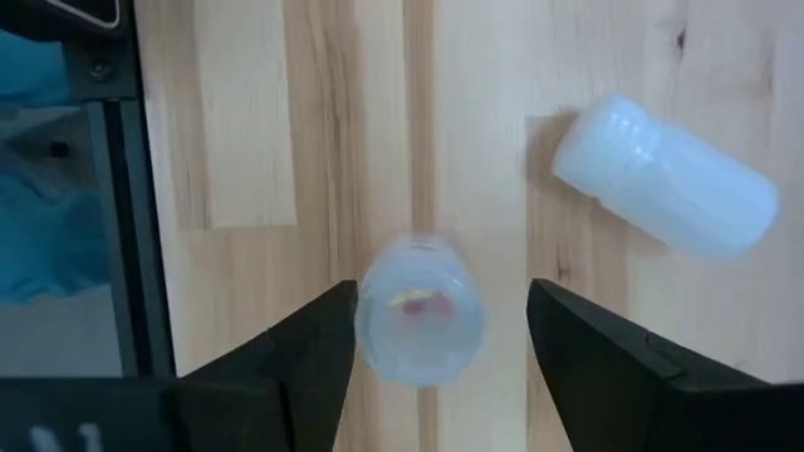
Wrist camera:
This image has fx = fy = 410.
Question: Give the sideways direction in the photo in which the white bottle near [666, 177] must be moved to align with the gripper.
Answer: left

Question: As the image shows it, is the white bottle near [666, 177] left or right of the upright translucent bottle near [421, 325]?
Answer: right

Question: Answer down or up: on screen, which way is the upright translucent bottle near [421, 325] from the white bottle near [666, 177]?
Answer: down

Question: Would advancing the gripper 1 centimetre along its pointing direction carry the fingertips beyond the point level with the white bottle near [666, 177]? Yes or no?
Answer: no

